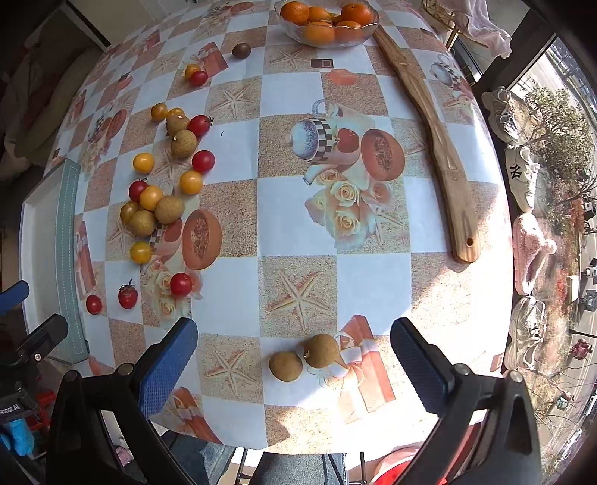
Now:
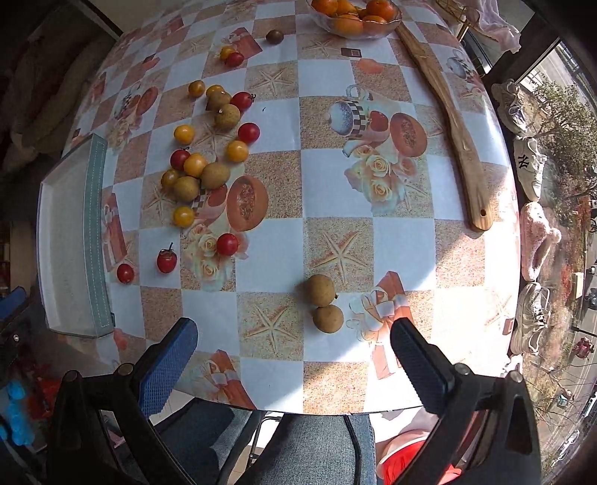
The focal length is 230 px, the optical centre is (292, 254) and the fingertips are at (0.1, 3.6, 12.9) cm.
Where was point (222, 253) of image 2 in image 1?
[176, 293]
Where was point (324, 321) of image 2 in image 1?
[280, 370]
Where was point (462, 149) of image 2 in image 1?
[447, 167]
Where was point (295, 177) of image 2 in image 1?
[250, 210]
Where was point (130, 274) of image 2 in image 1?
[98, 305]
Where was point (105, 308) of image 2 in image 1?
[79, 335]
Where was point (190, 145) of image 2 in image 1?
[149, 175]
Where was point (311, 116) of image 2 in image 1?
[271, 139]
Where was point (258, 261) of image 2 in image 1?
[213, 302]
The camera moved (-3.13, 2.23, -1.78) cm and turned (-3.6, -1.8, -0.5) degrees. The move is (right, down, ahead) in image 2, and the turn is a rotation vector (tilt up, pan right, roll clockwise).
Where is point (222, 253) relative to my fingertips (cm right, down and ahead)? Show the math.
In image 1: (176, 293)
Lens distortion: too large to triangulate
Estimated depth ≈ 19.7 cm
Right of the camera ≈ -6.2 cm
Down from the camera ≈ -0.1 cm
Offset = (right, down, depth) - fingertips = (-6.2, -0.1, 19.7) - (0.1, 3.6, 12.9) = (-6.3, -3.7, 6.8) cm
Between the fingers? no
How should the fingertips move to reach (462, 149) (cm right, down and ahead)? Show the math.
In image 1: (447, 167)
Lens distortion: too large to triangulate
Estimated depth ≈ 16.9 cm
Right of the camera ≈ 17.5 cm
Down from the camera ≈ -10.8 cm
Offset = (right, down, depth) - fingertips = (17.5, -10.8, 16.9) - (0.1, 3.6, 12.9) = (17.4, -14.4, 4.0) cm
Between the fingers? no
